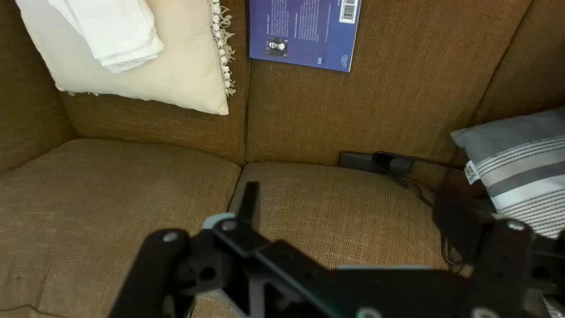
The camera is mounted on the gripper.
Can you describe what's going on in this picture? A brown couch holds a cream pillow with a white cloth on it, a blue book lying cover down, and a grey and white striped pillow. A black object with a cable sits near the back of the seat. Dark gripper parts fill the bottom of the view.
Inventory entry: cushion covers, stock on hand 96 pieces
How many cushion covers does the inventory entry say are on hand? The entry lists 96 pieces on hand.
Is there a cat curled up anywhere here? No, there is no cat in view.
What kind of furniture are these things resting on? A brown fabric couch
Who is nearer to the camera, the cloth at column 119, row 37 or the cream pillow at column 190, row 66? the cloth
